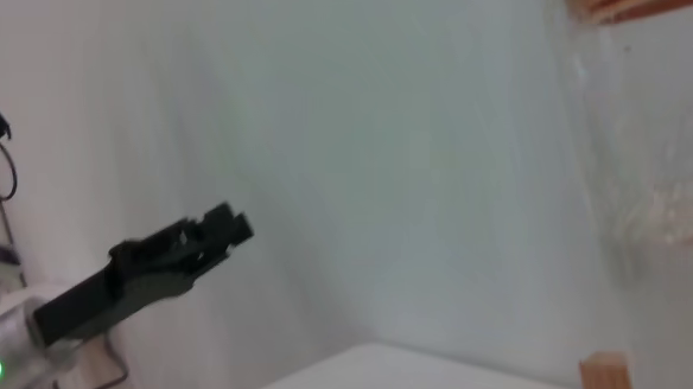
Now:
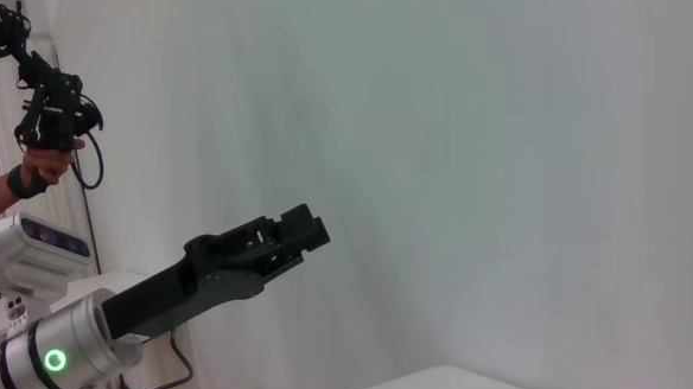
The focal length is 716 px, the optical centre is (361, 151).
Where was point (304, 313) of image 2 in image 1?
[233, 307]
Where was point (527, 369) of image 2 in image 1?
[440, 336]
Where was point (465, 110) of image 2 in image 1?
[369, 104]
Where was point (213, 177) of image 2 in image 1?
[132, 181]
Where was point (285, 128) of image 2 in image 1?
[201, 129]
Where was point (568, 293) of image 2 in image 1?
[471, 264]
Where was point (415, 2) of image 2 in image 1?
[316, 5]
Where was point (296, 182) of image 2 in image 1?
[216, 180]
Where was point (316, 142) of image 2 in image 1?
[232, 142]
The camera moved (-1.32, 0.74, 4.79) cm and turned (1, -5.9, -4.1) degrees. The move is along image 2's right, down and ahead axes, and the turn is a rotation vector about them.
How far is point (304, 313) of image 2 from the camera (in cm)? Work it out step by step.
Match in image 1: (233, 307)
Lens distortion: small
With the camera's turn undone = (233, 307) rotated by (-1, 5.9, 4.1) degrees = (296, 311)
Shift in x = 296 - 304 = -8 px, too small to triangulate
Estimated depth ≈ 107.4 cm
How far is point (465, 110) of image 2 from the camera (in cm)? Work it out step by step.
Match in image 1: (369, 104)
Lens distortion: small
With the camera's turn undone = (369, 104) rotated by (-1, 5.9, 4.1) degrees = (446, 120)
Shift in x = 446 - 465 = -19 px
Pixels from centre = 446 - 361 = 85 px
Depth = (focal length · move right - pixels from centre · move ahead) / shift = (716 · (-1.32) - 85 · 4.79) / (-19) = (-945.12 - 407.15) / (-19) = -1352.27 / (-19) = 71.2 cm
